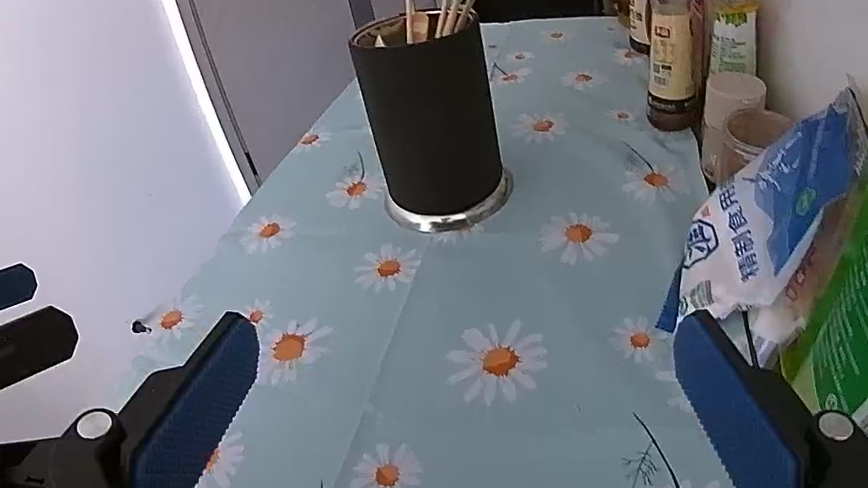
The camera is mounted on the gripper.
Quick check: width of the black holder at (428, 97) in cm? A rough figure will do.
Answer: 10
Checking: how far is the black holder at (428, 97) from my camera right now in cm? A rough figure will do.
Answer: 39
